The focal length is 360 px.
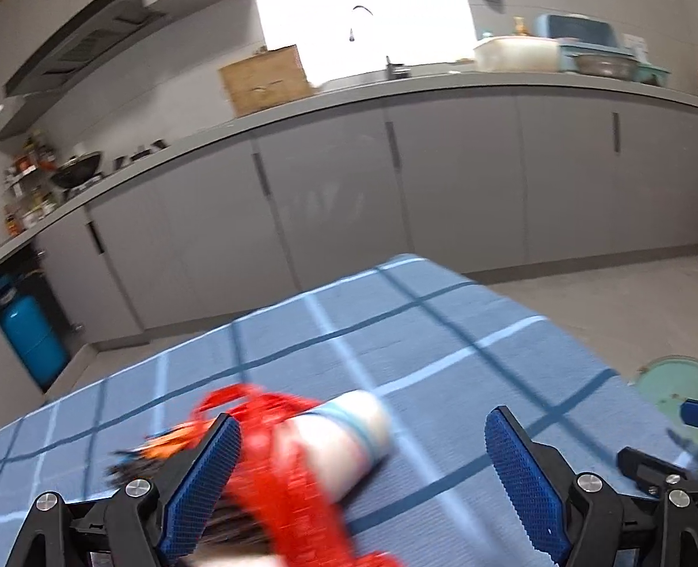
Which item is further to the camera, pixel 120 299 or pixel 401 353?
pixel 120 299

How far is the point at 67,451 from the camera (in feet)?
0.95

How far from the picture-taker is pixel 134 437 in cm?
29.5

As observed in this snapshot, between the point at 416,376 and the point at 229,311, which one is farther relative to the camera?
the point at 229,311

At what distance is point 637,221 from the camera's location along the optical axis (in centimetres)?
106.6

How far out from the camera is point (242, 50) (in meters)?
1.37

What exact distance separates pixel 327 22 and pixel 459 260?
123.3 cm

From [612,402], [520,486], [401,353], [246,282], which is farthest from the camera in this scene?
[246,282]

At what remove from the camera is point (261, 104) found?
1.37 metres

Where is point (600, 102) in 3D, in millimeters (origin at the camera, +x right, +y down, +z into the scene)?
(852, -657, 884)

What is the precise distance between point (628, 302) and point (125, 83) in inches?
98.94

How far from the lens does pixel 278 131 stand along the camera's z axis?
1.05m

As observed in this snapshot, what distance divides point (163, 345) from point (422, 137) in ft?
4.44

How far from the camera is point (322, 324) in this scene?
1.326ft

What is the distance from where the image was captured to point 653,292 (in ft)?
3.25

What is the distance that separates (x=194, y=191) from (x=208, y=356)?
940 millimetres

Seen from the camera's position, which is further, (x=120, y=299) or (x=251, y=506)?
(x=120, y=299)

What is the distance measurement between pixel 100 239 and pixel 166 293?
39.4cm

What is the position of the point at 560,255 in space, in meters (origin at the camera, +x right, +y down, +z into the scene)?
(0.796, -0.123, 1.181)

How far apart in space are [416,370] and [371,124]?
91.7 centimetres

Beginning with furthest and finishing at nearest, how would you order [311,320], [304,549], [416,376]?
[311,320]
[416,376]
[304,549]

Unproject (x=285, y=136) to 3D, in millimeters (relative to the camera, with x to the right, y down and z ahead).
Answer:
(-202, -469, 1054)

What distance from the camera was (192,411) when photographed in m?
0.31
